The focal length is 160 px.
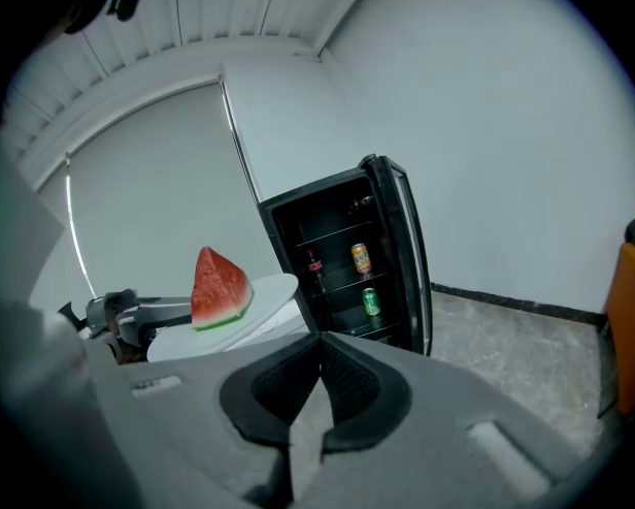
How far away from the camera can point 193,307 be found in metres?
0.11

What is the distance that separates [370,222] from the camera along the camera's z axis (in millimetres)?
527

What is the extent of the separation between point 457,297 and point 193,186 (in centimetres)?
221.4

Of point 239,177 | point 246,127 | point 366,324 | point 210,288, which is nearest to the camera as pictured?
point 210,288

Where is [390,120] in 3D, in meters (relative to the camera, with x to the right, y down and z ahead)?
(0.546, -1.020, 0.896)

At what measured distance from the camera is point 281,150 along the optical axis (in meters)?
0.92

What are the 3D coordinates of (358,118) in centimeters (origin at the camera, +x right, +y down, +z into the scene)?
(36.0, -122.7, 111.0)

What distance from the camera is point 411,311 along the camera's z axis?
44.7 cm

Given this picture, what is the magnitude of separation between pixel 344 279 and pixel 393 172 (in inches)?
17.25

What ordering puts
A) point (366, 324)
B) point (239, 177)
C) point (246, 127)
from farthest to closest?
point (239, 177) → point (246, 127) → point (366, 324)

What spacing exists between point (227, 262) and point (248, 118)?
1.22m

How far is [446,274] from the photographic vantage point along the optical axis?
105.7 cm

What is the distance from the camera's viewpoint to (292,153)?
947mm

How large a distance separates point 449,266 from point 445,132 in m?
0.97

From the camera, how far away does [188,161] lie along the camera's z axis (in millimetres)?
851

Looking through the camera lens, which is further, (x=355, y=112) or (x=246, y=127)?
(x=355, y=112)

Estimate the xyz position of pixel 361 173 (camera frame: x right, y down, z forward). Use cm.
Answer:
(12.6, -23.4, 41.2)

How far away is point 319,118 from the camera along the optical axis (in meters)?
1.00

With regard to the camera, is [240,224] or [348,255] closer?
[348,255]

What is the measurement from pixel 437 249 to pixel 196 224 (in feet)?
5.99

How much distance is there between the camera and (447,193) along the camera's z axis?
0.82m

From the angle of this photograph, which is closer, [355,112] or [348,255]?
[348,255]

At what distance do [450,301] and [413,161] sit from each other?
1139mm
